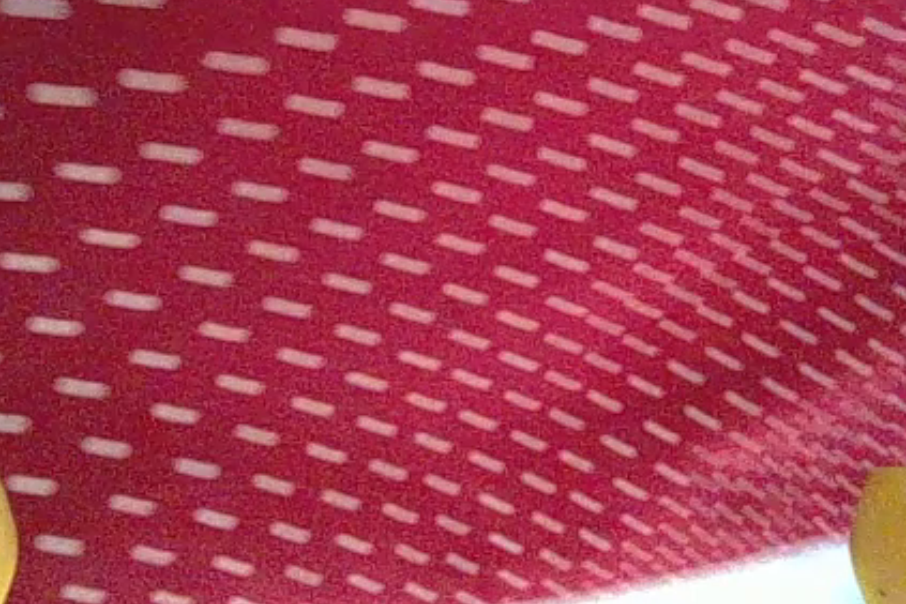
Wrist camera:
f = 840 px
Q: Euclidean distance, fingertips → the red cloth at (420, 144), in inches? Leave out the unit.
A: 3.0
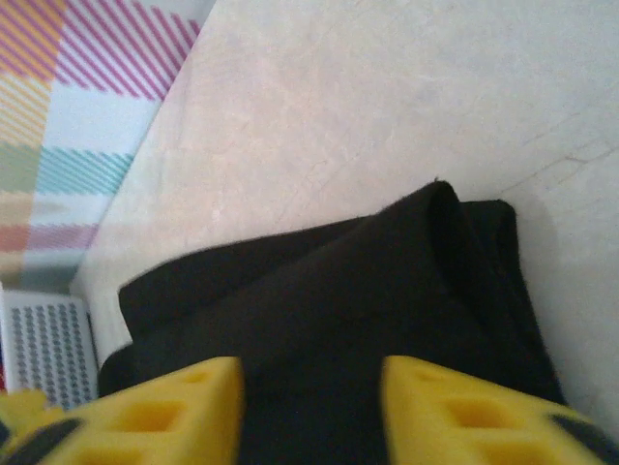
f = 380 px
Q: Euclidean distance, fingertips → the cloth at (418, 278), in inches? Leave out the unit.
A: 2.0
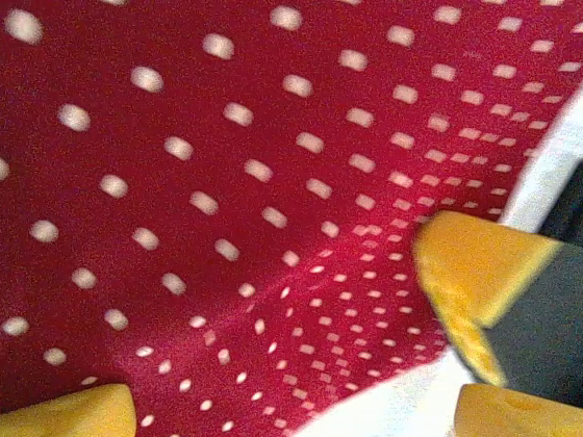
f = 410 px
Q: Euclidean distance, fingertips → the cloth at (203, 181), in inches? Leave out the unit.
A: 2.1
